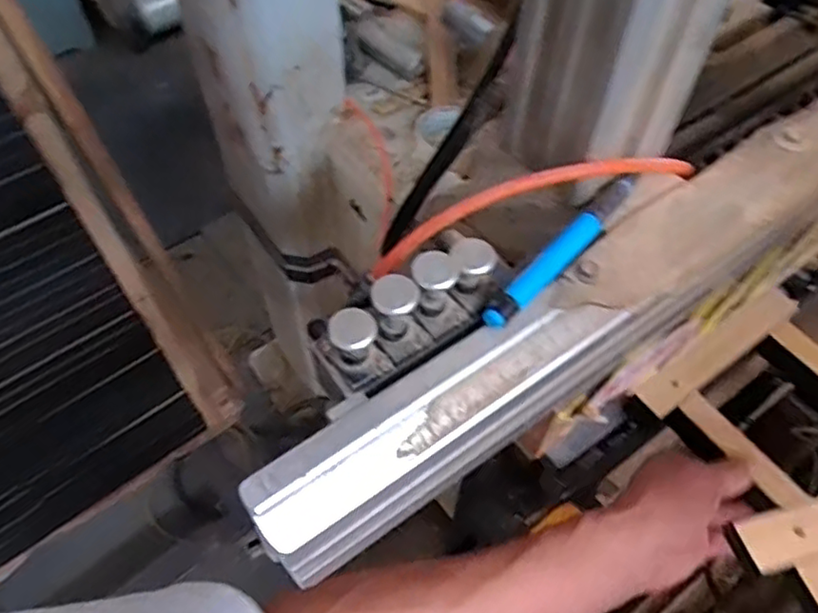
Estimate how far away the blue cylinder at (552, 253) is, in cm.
29.9
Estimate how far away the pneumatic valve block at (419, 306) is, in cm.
26.7
